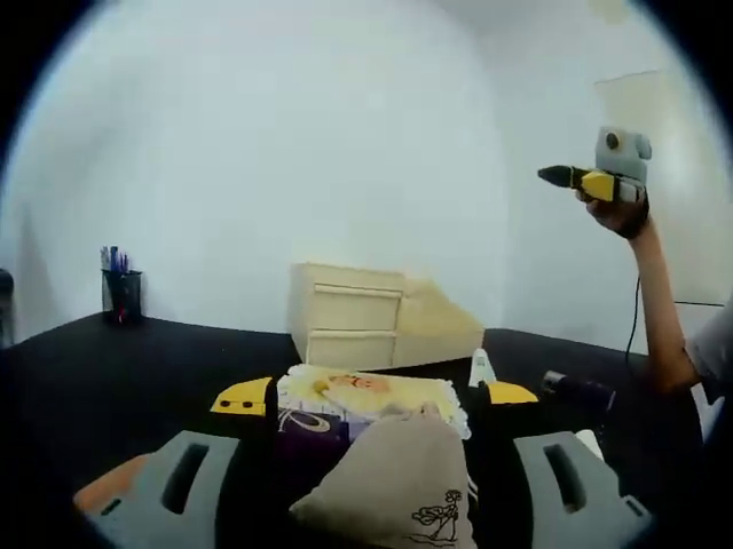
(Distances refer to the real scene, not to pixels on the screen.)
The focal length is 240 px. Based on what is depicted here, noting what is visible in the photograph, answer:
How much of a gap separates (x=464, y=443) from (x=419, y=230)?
1.751 ft

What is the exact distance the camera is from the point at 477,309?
0.737m

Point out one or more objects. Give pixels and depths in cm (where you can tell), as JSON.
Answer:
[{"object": "yellow-patterned packet", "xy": [367, 395], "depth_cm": 21.3}, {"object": "beige cloth pouch", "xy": [395, 480]}]

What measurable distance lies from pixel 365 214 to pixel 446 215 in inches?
9.97

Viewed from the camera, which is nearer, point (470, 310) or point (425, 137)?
point (425, 137)

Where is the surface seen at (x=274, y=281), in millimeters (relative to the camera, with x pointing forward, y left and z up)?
(474, 198, -16)

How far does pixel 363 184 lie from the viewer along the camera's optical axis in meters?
0.551

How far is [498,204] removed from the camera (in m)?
0.775

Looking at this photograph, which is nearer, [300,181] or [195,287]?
[195,287]

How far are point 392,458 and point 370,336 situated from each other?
9.45 inches

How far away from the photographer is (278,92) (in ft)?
1.451

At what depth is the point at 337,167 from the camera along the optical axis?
20.52 inches

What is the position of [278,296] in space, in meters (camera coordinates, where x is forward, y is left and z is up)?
(0.478, 0.190, -0.047)

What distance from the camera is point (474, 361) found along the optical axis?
35.1 centimetres

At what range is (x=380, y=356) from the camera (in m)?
0.346

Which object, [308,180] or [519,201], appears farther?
[519,201]

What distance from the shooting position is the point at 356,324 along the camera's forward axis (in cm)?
32.7

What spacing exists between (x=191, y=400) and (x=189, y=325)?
30.0cm
